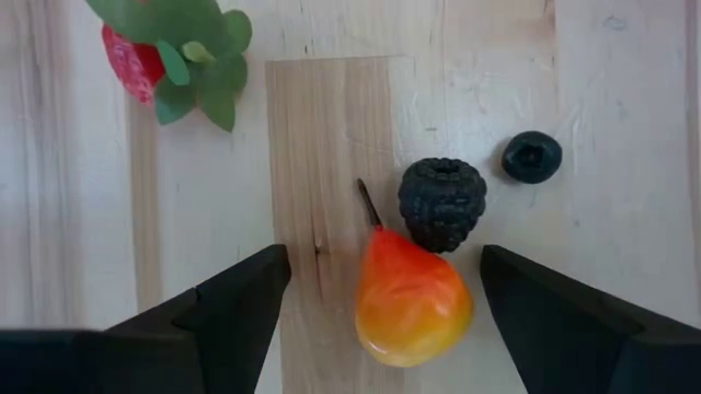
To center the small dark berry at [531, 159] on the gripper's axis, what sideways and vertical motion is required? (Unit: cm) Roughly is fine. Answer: Right 4 centimeters, up 3 centimeters.
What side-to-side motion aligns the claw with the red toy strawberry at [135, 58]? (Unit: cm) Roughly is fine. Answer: Left 6 centimeters.
